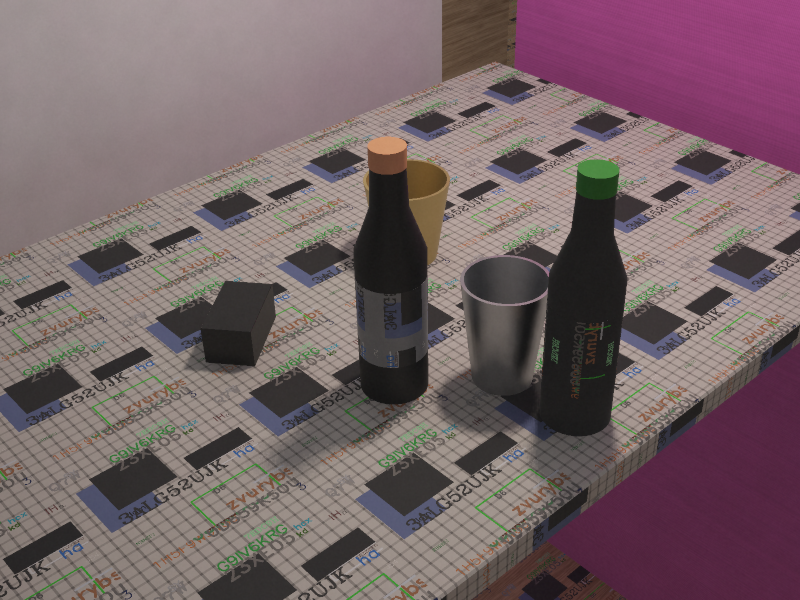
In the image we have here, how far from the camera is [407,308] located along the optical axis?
0.85 m

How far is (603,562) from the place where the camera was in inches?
75.40

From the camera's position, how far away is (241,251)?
1115mm

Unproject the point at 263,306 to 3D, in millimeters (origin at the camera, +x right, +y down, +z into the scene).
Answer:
(-125, 6, 968)

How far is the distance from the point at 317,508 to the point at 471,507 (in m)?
0.12

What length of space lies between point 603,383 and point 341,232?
15.84 inches

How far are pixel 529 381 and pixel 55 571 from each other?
413mm

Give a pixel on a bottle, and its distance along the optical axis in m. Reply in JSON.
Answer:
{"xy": [585, 310], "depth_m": 0.796}

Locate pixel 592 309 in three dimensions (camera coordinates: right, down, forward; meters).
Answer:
(0.145, 0.007, 0.795)

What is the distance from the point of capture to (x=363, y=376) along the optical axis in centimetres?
90.8

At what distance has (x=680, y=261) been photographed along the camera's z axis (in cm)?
108.1

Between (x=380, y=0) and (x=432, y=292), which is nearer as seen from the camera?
(x=432, y=292)

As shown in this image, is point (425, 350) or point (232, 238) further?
point (232, 238)

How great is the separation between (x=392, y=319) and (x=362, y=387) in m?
0.09

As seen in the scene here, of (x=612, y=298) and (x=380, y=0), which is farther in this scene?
(x=380, y=0)

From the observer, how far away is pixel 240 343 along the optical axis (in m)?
0.94

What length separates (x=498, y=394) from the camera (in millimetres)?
912

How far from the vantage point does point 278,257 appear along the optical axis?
3.623 feet
